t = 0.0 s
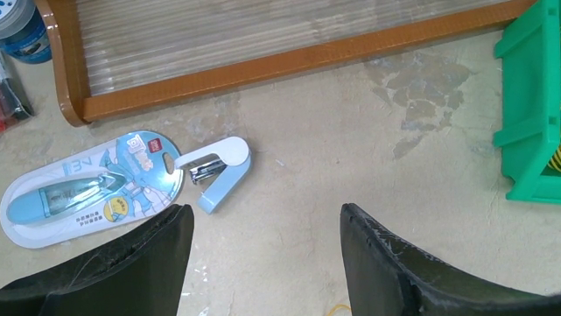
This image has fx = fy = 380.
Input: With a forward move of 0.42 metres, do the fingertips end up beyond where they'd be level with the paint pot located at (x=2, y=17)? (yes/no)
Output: yes
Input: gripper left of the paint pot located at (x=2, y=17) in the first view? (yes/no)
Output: no
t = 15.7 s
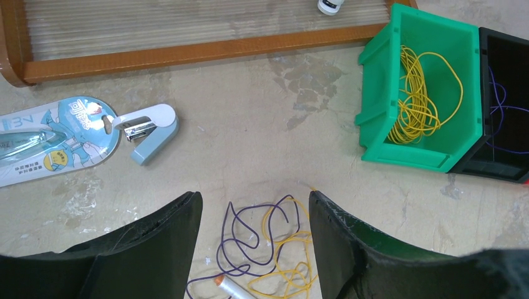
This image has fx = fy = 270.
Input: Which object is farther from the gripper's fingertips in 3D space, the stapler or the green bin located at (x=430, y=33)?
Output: the green bin
